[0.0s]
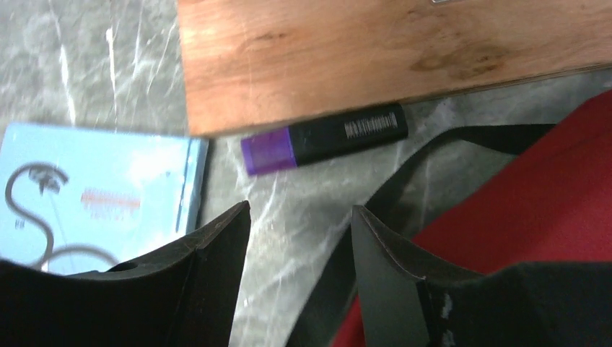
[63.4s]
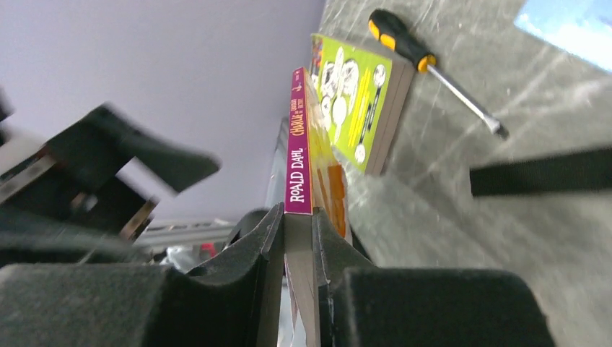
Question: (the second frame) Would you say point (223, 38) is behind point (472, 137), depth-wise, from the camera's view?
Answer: Yes

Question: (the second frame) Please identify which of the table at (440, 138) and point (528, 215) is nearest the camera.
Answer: Point (528, 215)

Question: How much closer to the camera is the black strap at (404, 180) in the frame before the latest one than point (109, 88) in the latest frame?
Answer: 300 mm

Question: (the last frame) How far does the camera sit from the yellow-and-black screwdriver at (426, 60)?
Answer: Roughly 289 mm

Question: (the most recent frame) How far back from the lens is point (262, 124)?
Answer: Roughly 653 mm

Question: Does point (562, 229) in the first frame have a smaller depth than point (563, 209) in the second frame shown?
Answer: Yes

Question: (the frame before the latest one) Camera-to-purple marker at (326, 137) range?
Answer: Roughly 197 mm

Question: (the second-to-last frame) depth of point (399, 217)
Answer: Roughly 199 mm

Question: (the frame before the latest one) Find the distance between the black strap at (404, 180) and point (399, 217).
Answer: Roughly 24 mm

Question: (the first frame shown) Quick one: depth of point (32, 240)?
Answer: Roughly 209 mm

